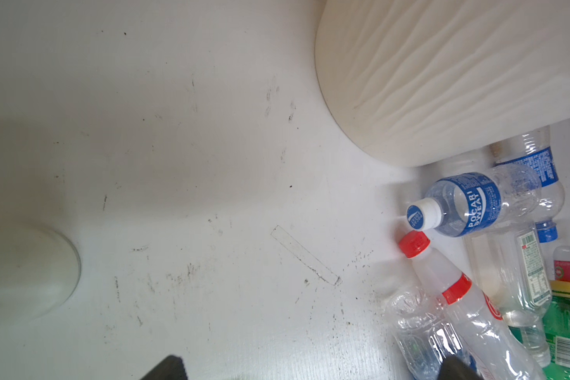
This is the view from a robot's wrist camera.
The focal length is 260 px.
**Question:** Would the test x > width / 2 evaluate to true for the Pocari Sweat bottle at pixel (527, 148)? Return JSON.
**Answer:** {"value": "yes"}

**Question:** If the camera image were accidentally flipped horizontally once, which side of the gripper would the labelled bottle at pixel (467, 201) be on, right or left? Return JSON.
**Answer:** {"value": "left"}

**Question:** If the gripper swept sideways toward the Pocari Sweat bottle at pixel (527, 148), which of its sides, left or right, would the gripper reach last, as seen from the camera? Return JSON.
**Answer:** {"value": "right"}

